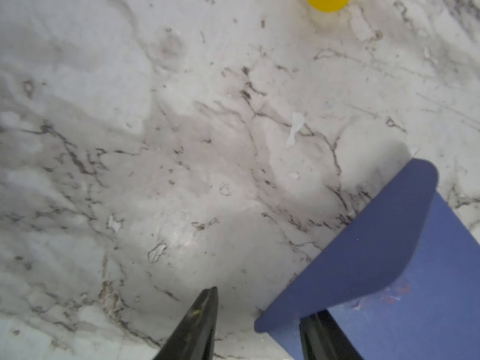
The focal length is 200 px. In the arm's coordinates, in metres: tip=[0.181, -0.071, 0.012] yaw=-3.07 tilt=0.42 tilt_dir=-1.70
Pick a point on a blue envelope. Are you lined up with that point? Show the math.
Blue envelope: at (418, 296)
Where the gripper would land: (254, 290)
Gap right in the picture: about 0.083 m
Gap up in the picture: about -0.004 m
Picture right, in the arm's axes = (cos(yaw), sin(yaw)) = (cos(-3.07), sin(-3.07)) = (-0.997, -0.072)
Picture up, in the arm's axes = (-sin(yaw), cos(yaw)) = (0.072, -0.997)
Move = gap right * picture right + gap up * picture up = 0.083 * (-0.997, -0.072) + (-0.004) * (0.072, -0.997) = (-0.083, -0.002) m
Goal = tip + move = (0.181, -0.071) + (-0.083, -0.002) = (0.098, -0.073) m
Distance to move = sqrt((-0.083)^2 + (-0.002)^2) = 0.083 m
Lined up (within 0.02 m)? 0.083 >= 0.02, so no
